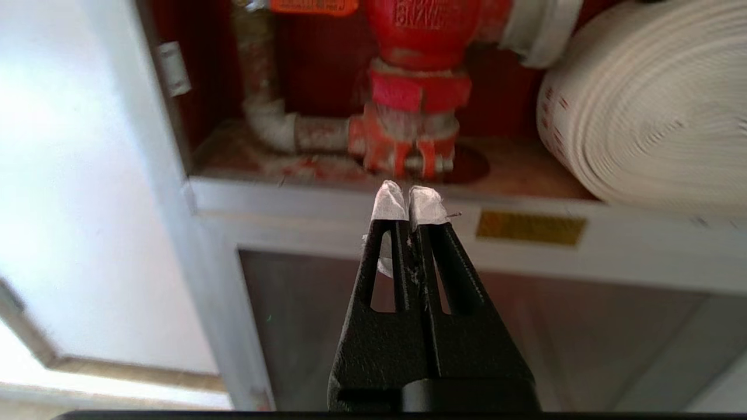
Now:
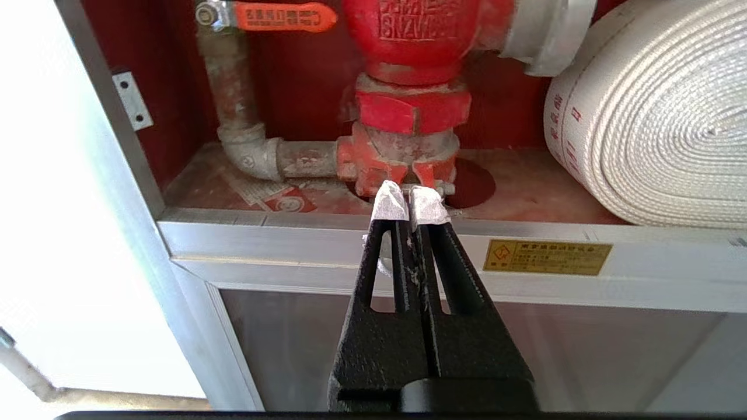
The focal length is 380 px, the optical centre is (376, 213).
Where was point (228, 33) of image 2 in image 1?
[259, 15]
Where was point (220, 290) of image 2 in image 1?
[237, 249]
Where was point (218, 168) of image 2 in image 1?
[237, 140]
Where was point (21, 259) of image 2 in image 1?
[37, 224]
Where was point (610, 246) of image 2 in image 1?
[587, 221]
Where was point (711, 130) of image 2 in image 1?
[679, 122]
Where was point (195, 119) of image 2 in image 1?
[218, 94]
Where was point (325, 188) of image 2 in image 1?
[335, 162]
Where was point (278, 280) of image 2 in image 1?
[290, 241]
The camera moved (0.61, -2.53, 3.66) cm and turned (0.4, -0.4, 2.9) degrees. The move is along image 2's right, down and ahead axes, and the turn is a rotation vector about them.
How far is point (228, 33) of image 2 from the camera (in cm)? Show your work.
Same point in image 1: (259, 15)
Lens distortion: small
Without the rotation = (259, 15) rotated by (-0.4, 0.4, -2.9) degrees = (253, 25)
Shift in x = 253 − 228 = 25 px
Pixels from centre = 253 − 376 = -123 px
Depth = (focal length × move right − pixels from centre × move ahead) ÷ shift = (380 × 0.61 − (-123) × 3.66) ÷ 25 = (231.8 − (-450.18)) ÷ 25 = 681.98 ÷ 25 = 27.3 cm
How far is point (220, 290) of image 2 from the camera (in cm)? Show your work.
Same point in image 1: (237, 249)
Lens distortion: small
Without the rotation = (237, 249) rotated by (-0.4, 0.4, -2.9) degrees = (242, 258)
Shift in y = 258 − 290 = -32 px
Pixels from centre = 258 − 213 = 45 px
Depth = (focal length × move down − pixels from centre × move ahead) ÷ shift = (380 × (-2.53) − 45 × 3.66) ÷ (-32) = (-961.4 − 164.7) ÷ (-32) = -1126.1 ÷ (-32) = 35.2 cm
